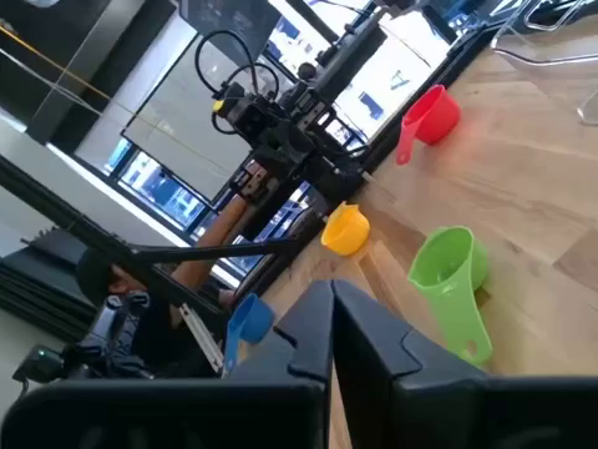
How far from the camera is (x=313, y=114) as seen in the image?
586 mm

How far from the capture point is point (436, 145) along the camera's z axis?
0.60m

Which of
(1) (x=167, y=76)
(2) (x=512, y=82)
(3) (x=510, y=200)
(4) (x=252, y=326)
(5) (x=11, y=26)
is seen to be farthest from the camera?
(5) (x=11, y=26)

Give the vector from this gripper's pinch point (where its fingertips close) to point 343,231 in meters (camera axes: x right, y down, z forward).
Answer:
(0.056, -0.009, 0.498)

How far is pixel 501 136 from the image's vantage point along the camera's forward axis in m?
0.47

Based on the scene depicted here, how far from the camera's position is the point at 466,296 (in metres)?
0.30

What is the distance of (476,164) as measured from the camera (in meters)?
0.48

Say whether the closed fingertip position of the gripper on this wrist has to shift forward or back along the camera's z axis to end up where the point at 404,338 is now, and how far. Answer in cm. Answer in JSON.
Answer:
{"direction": "back", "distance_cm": 3.7}

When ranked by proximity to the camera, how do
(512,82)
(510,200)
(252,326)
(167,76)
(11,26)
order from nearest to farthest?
1. (510,200)
2. (512,82)
3. (252,326)
4. (167,76)
5. (11,26)

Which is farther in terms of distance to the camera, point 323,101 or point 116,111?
point 116,111

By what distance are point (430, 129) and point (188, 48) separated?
256.2cm

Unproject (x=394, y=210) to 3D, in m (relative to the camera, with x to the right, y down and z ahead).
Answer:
(0.134, -0.020, 0.572)

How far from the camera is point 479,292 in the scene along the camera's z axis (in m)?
0.34

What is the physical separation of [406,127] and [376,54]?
0.65 metres

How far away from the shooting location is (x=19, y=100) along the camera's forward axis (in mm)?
3286

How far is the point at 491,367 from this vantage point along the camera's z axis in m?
0.28

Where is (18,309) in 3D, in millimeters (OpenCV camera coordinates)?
(-1896, 575, 2707)

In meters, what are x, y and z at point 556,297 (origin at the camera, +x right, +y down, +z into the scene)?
(0.177, 0.050, 0.279)

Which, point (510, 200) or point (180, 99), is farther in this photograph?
point (180, 99)

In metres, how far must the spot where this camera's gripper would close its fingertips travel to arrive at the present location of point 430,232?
0.38

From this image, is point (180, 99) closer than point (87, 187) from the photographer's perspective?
Yes

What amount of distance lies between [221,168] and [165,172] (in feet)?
1.50

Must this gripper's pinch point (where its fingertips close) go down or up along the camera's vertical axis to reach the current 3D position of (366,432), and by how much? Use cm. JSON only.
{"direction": "down", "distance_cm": 1.8}

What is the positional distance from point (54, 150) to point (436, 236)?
372.4 centimetres

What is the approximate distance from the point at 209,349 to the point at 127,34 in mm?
3232

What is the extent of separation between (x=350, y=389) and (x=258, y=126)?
1.784 feet

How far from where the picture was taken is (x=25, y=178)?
70.3cm
